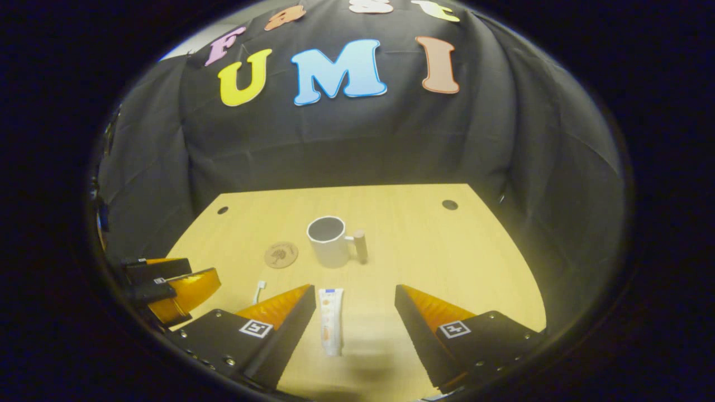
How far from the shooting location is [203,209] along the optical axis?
77.5cm

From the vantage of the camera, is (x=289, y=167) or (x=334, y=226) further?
(x=289, y=167)

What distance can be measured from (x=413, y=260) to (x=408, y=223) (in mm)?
134

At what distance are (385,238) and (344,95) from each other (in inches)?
21.37

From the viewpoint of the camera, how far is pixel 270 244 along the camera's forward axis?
43.6 centimetres

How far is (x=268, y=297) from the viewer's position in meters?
0.313

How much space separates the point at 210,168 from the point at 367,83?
2.909ft

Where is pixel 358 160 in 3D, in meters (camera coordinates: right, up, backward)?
(0.020, 0.243, -0.648)

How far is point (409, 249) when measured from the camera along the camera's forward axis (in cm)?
39.7

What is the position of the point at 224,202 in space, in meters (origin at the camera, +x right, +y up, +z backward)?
(-0.519, 0.072, -0.607)

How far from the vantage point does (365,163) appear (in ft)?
2.144

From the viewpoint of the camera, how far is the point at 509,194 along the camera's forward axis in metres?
0.561

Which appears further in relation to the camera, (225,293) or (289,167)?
(289,167)

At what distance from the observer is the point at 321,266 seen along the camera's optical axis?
38.1 centimetres

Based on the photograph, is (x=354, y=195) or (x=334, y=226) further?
(x=354, y=195)

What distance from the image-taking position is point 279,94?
51.3 cm

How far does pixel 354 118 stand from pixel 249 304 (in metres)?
0.675

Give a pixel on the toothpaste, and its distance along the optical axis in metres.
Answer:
[330,321], 0.272 metres
